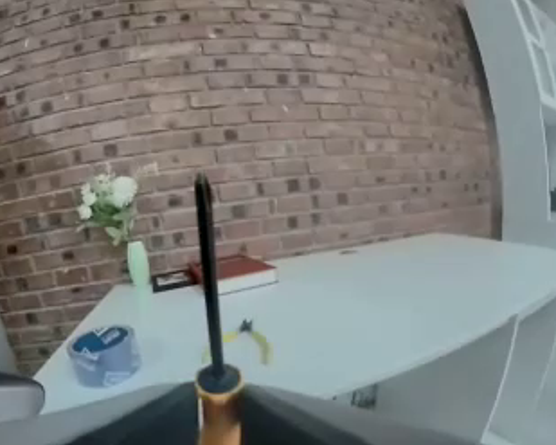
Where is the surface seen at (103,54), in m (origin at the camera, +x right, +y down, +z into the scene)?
(-0.496, -0.524, 0.656)

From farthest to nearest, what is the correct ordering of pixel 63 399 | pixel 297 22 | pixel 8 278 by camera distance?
pixel 297 22 → pixel 8 278 → pixel 63 399

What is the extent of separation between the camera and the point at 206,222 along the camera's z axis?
0.09m

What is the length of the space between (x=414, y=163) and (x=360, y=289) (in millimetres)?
743

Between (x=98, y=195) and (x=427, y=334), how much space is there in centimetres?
72.9

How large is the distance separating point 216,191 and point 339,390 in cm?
65.3

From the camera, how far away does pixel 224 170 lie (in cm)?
80.0

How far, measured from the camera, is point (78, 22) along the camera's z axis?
61.8 centimetres

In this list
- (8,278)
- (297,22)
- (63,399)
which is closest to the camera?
(63,399)

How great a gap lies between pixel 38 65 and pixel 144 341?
0.88 meters

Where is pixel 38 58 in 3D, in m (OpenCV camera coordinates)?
(-0.697, -0.537, 0.581)

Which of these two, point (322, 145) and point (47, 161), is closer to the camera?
point (47, 161)

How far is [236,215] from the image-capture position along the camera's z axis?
819 millimetres

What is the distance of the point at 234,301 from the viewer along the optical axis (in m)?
0.51

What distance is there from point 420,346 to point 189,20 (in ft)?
3.30

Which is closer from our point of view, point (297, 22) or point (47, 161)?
point (47, 161)

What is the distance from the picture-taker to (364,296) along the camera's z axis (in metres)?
0.49

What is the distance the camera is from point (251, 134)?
2.706ft

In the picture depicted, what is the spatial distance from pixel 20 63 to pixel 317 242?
3.704 ft

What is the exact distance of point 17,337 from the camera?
1.887ft

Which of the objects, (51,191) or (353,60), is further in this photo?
(353,60)

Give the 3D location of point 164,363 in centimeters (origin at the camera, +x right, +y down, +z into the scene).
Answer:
(-14.4, 18.3, 30.3)

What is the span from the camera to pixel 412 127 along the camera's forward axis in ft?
3.45
